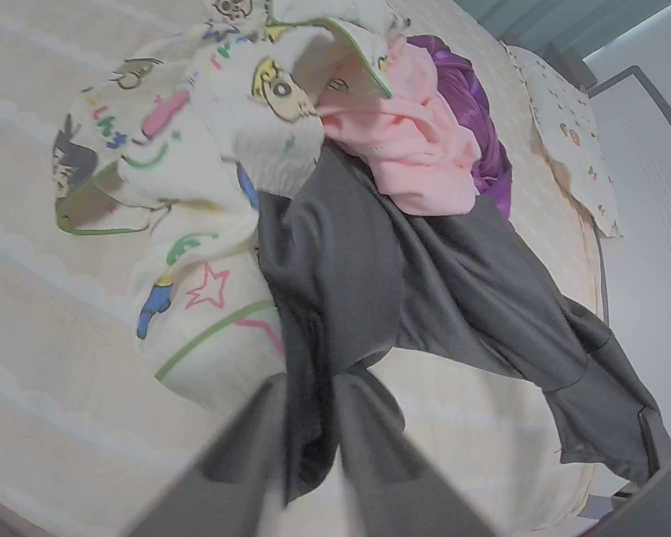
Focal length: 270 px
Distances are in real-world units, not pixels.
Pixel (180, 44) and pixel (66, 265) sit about 157 millimetres from each other.
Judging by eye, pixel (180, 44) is 121 millimetres from the camera.
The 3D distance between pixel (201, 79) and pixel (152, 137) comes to 36 millimetres.
